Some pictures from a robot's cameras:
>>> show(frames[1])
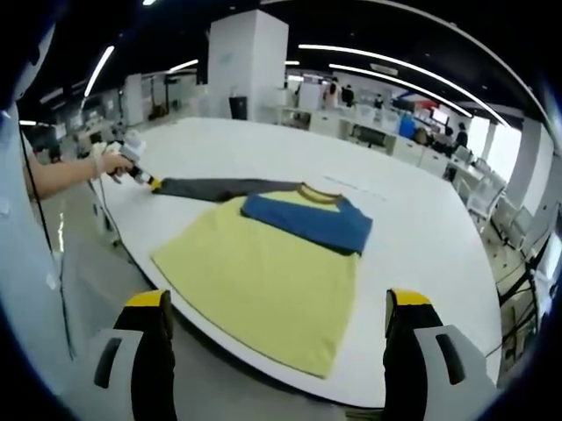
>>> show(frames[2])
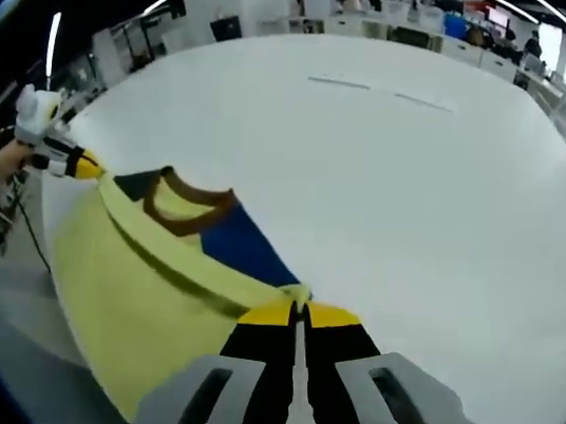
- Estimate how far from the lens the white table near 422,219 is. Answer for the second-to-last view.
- 46.8 cm
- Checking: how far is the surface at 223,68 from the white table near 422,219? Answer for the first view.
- 340.6 cm
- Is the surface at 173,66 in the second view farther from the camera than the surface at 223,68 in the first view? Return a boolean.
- false
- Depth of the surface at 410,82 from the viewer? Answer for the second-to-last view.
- 423.7 cm
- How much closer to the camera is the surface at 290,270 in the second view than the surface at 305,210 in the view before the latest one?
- 29.3 cm
